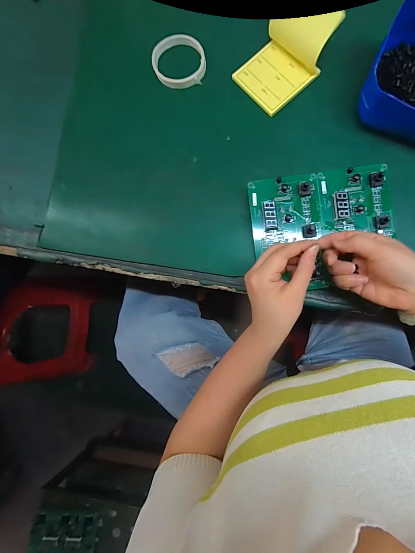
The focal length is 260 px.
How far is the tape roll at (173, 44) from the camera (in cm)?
44.4
